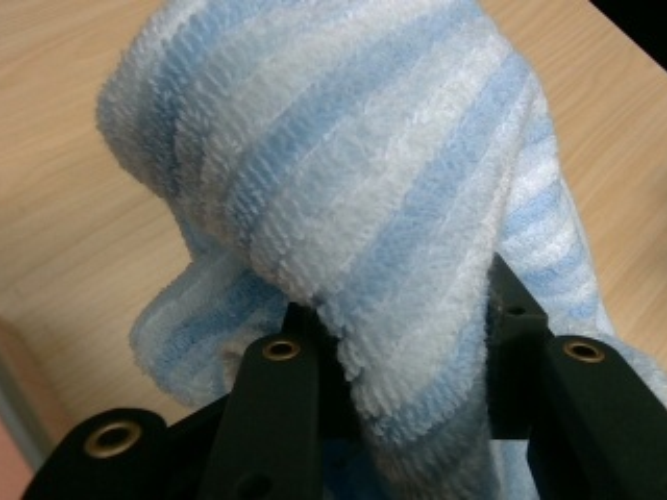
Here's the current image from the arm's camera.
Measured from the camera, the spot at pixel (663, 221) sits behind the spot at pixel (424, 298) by 0.266 m.
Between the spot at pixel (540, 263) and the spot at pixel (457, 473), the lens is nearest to the spot at pixel (457, 473).
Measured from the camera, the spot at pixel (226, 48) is 0.078 m away.
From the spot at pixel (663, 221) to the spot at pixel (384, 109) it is 0.366 m.
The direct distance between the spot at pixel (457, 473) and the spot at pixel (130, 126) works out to 0.086 m.
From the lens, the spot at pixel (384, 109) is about 0.080 m away.
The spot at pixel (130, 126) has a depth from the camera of 0.086 m.
